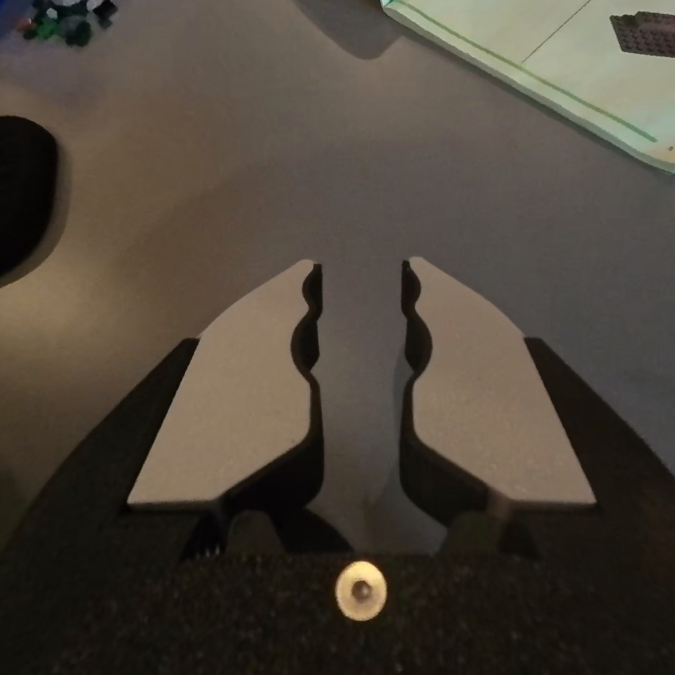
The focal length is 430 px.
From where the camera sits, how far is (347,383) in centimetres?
20.3

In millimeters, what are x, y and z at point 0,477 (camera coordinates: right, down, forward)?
(-173, 70, 242)

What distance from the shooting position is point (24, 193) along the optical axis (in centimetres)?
27.6

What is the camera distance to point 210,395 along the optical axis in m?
0.083

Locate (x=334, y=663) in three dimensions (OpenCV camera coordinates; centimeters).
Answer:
(0.0, 3.3, 4.8)

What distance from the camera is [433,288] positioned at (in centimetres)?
11.0

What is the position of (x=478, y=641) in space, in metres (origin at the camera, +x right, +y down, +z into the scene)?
(0.015, 0.032, 0.049)

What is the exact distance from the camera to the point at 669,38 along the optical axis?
0.196m

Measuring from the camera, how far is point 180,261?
0.811ft

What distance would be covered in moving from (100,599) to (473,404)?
0.061 meters

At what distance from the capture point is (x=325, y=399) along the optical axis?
20.4 cm

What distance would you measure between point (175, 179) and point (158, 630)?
0.264m

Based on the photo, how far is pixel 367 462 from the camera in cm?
19.2

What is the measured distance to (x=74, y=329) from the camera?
0.255 metres
